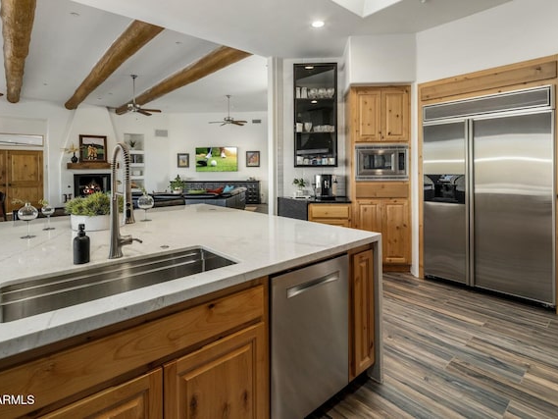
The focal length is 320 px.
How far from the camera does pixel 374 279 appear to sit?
183cm

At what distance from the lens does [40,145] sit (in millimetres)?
8754

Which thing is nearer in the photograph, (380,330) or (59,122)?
(380,330)

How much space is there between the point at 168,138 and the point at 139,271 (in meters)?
10.1

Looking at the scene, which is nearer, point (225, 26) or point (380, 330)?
point (380, 330)

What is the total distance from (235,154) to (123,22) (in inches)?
266

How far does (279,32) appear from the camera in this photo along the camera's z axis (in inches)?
144

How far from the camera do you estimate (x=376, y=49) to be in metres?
3.78

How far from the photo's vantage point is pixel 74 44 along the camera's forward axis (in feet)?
15.8

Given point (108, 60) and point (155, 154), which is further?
point (155, 154)

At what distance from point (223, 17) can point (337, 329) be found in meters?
3.18

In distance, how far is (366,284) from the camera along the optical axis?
5.84 ft

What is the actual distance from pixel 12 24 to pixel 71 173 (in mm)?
6266

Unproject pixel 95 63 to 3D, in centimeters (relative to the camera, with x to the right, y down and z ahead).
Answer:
(-322, -256, 565)

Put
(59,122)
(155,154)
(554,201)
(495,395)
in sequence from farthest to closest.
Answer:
(155,154) → (59,122) → (554,201) → (495,395)

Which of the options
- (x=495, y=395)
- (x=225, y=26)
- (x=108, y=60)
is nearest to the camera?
(x=495, y=395)

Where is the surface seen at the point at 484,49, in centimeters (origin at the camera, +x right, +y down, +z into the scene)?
(206, -160, 324)

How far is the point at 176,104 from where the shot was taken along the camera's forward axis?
9355 millimetres

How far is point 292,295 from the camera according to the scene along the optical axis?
1389 millimetres

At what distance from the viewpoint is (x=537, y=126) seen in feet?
9.42

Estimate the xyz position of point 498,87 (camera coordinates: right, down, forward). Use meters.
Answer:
(2.12, -1.17, 3.12)

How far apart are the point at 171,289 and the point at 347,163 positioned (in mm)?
3646

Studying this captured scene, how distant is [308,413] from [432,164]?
3.02 metres
